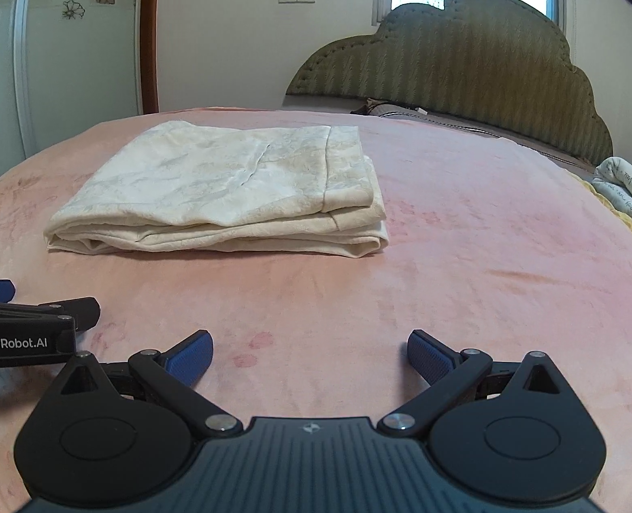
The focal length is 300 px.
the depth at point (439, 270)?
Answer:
20.3 cm
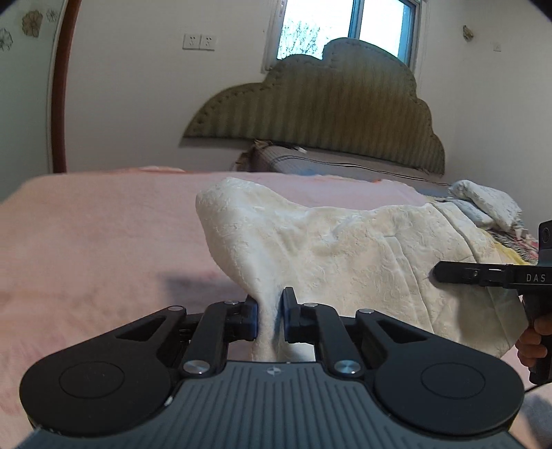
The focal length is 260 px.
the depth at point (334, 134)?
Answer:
148.4 cm
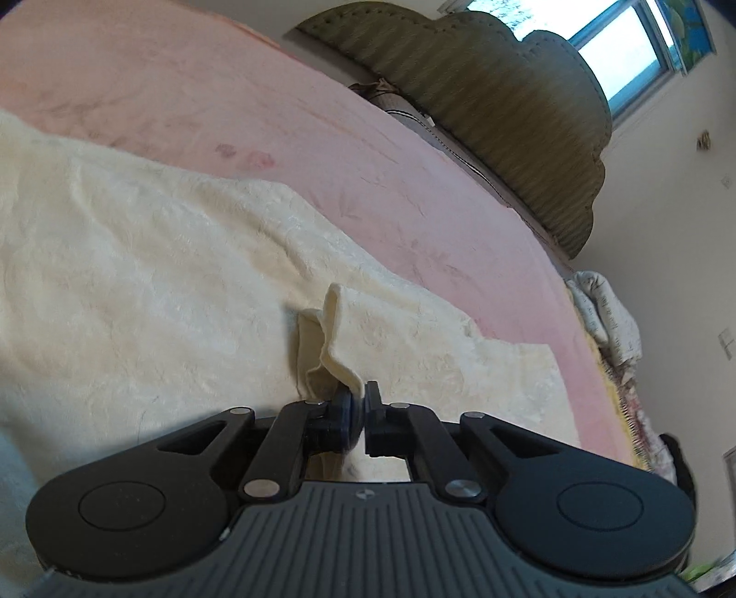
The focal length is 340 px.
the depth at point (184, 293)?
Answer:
12.8 cm
